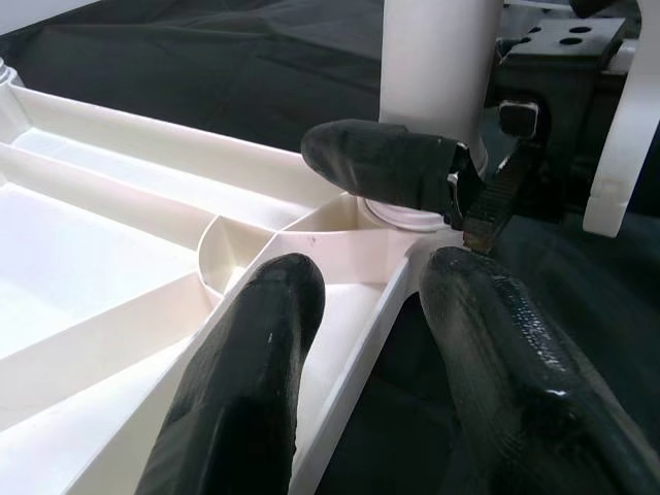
Of the two, the point at (408, 404) and the point at (578, 299), which one is farther back? point at (578, 299)
Of the two, the point at (460, 197) and the point at (382, 369), which one is farther back? point at (382, 369)
Of the two, the point at (573, 177) and the point at (365, 463), which one is farther back? point at (365, 463)
How far back from the lens is the point at (539, 344) in metres? 0.061
How far apart, point to point, are the point at (382, 369) and the point at (408, 404) in metres? 0.018
